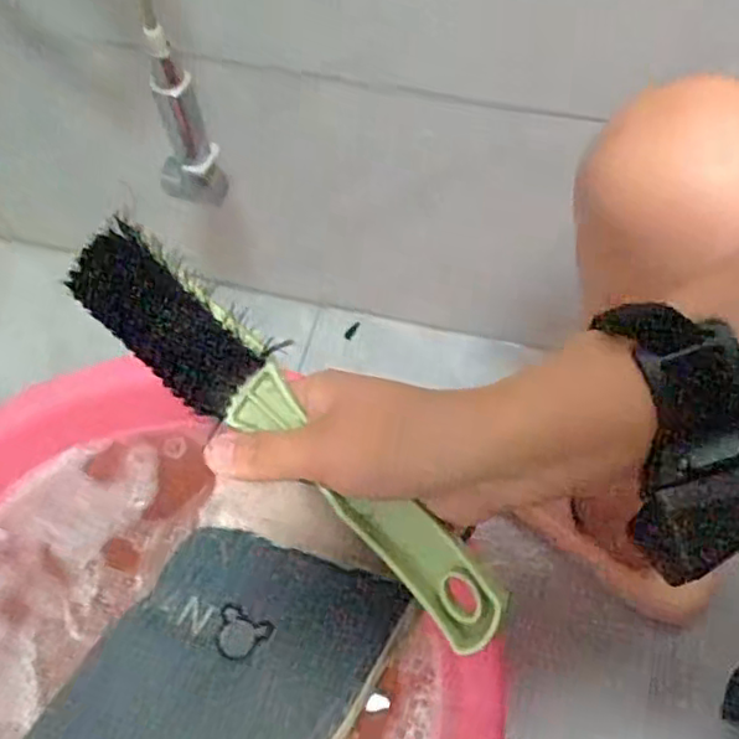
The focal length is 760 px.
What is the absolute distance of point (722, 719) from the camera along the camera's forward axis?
62.9 cm

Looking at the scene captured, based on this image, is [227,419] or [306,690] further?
[227,419]

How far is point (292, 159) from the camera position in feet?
2.129

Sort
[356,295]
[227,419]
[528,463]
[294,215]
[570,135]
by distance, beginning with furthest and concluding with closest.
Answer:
[356,295], [294,215], [570,135], [227,419], [528,463]

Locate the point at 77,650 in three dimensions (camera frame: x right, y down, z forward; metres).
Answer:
(-0.220, 0.211, 0.572)

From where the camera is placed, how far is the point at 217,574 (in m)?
0.290

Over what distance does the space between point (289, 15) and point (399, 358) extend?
15.05 inches

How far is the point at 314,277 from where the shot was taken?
782 mm

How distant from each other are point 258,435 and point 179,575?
62mm

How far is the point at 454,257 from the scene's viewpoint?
71.8 centimetres

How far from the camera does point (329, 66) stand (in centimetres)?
56.2

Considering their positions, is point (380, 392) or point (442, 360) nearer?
point (380, 392)

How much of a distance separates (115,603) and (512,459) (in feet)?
1.375

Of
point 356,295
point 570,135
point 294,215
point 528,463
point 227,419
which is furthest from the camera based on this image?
point 356,295

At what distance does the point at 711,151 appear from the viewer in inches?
13.08

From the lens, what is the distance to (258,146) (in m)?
0.642

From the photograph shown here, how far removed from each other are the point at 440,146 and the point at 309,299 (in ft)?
0.874

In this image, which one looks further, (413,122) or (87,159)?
(87,159)

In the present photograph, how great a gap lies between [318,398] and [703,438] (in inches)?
5.71

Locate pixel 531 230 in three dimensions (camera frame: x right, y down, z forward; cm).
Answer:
(14.1, -12.1, 66.1)

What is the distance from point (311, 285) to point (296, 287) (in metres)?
0.017

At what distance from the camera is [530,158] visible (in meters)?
0.589

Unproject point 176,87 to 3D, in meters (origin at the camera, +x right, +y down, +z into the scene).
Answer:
(-0.133, -0.195, 0.526)
